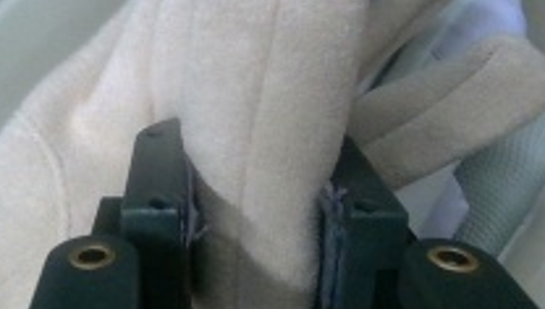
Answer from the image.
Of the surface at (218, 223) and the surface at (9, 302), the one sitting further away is the surface at (9, 302).
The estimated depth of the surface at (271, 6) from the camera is 7.7 cm.
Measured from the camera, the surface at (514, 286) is 7.0 cm away.
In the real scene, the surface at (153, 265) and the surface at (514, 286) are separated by 4.3 cm, point to point.
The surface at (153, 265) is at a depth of 7.5 cm.
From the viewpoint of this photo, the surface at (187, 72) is 8.5 cm away.
